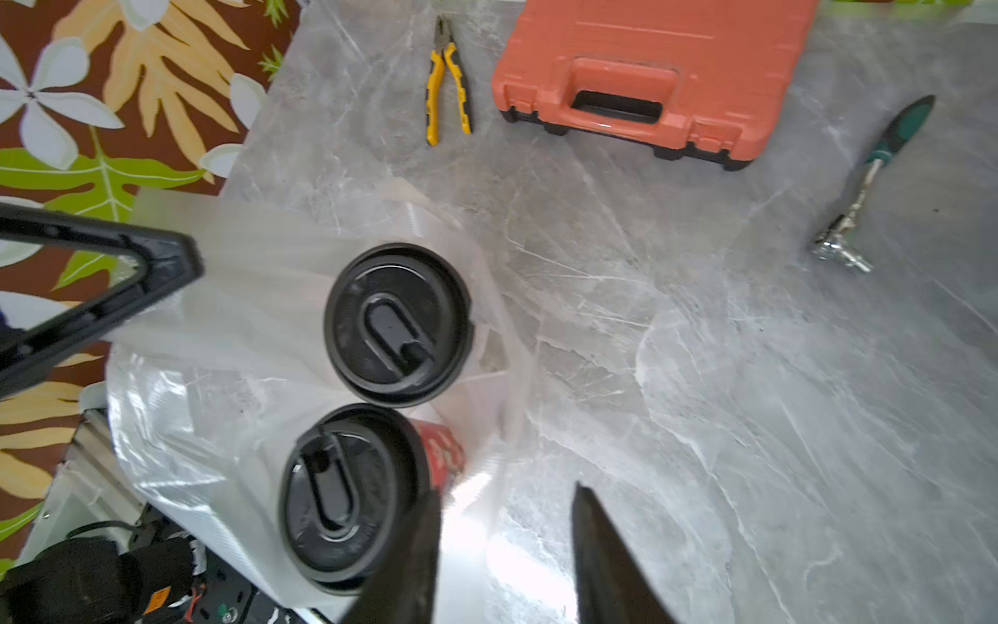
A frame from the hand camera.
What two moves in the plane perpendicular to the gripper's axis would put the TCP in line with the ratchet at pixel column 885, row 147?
31.7 cm to the right; 7.2 cm up
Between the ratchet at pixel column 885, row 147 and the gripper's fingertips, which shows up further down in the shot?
the gripper's fingertips
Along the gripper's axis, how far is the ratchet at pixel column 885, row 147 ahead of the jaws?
25.4 cm
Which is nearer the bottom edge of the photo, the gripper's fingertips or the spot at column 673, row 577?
the spot at column 673, row 577
